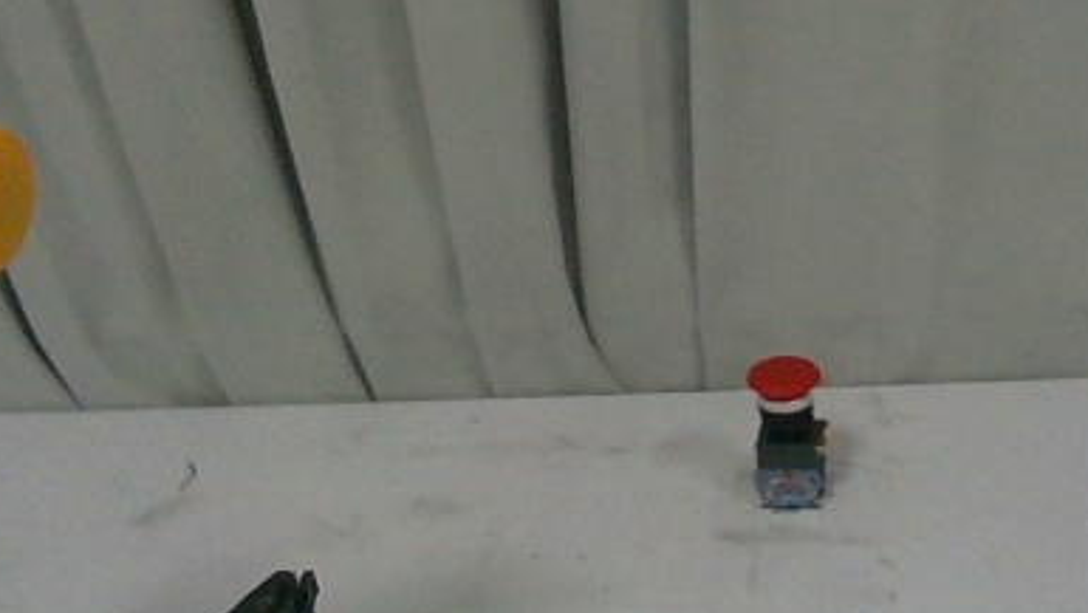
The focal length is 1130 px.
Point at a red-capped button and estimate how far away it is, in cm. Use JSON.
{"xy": [781, 379], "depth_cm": 57.7}
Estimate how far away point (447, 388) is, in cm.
74.9
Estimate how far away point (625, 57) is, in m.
0.595
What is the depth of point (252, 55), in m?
0.653
